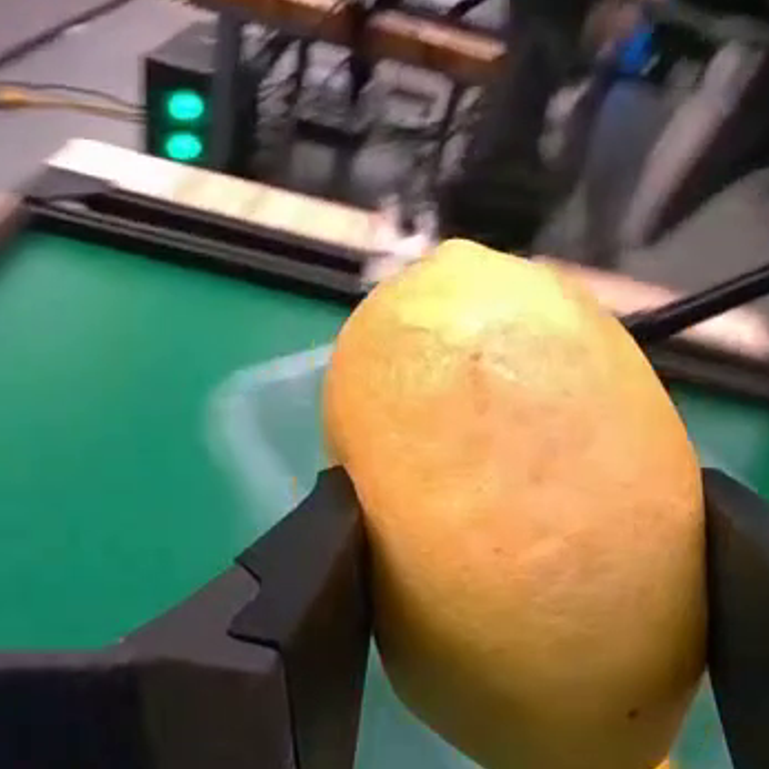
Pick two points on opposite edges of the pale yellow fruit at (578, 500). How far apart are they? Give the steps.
Real span ≈ 4.4 cm
Endpoints: (374, 550), (699, 472)
Span in the image = √((699 - 374)² + (550 - 472)²) = 334 px
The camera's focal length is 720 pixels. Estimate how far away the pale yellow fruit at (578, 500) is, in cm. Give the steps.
Distance = focal length × real span / span in the image = 720 × 4.4 / 334 = 9.5 cm
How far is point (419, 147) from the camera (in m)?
2.786
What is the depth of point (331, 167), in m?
2.550
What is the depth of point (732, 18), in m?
0.240
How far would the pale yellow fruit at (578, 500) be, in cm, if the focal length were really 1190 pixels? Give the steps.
Distance = focal length × real span / span in the image = 1190 × 4.4 / 334 = 15.7 cm
